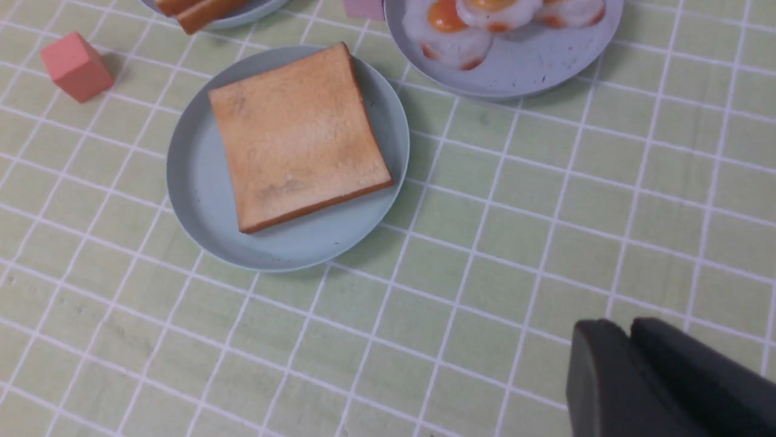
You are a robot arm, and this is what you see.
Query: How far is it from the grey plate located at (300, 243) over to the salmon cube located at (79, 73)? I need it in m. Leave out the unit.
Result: 0.242
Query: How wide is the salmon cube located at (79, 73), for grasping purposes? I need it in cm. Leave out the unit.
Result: 4.5
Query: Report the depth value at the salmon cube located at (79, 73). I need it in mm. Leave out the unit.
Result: 459
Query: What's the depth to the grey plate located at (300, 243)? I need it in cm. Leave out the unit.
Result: 41.1
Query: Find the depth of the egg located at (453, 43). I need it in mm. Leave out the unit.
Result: 453
